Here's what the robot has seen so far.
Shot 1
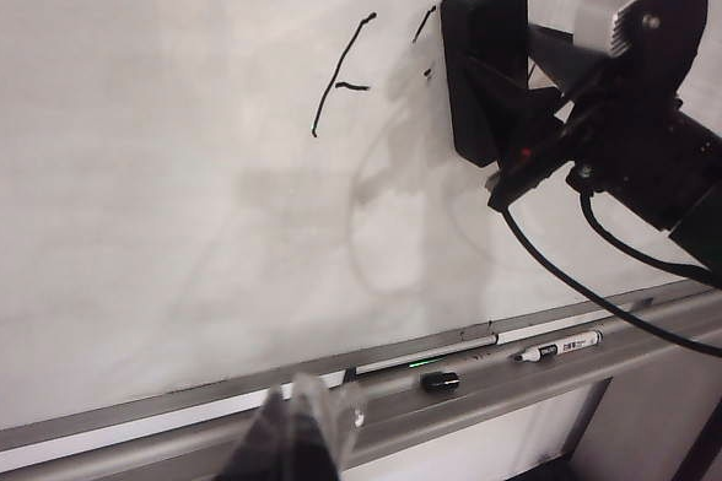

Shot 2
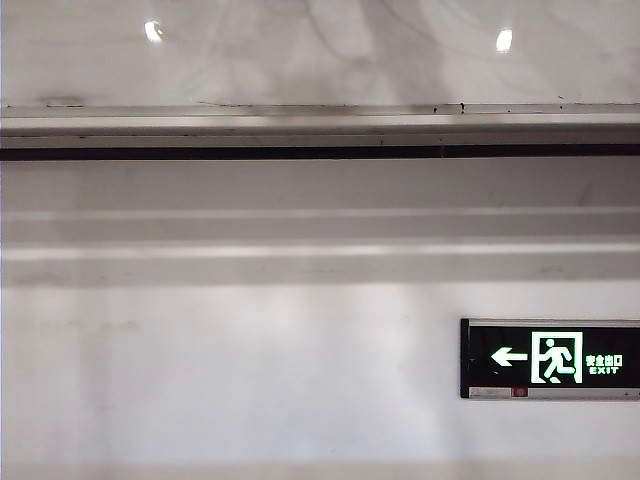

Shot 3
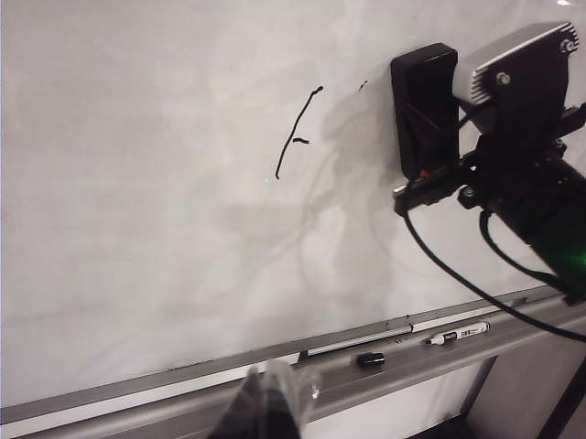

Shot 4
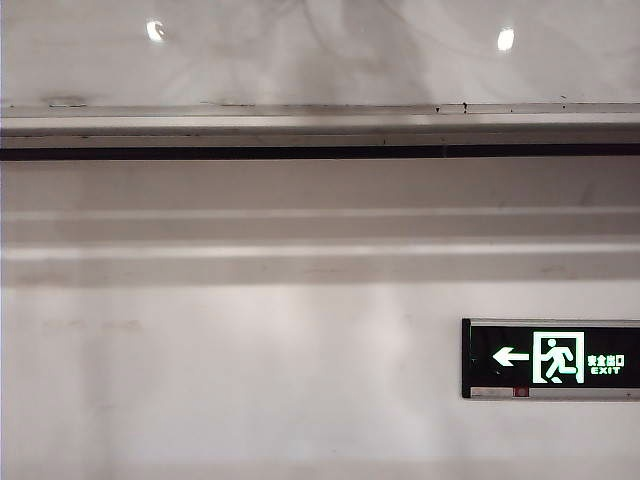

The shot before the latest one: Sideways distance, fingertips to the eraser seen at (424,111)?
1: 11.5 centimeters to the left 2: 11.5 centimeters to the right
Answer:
2
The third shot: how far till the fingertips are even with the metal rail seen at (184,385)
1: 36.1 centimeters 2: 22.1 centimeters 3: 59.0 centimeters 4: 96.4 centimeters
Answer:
2
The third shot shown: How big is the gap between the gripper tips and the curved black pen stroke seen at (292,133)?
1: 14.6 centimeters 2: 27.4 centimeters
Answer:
2
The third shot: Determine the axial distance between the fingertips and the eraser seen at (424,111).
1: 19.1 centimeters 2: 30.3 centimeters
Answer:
2
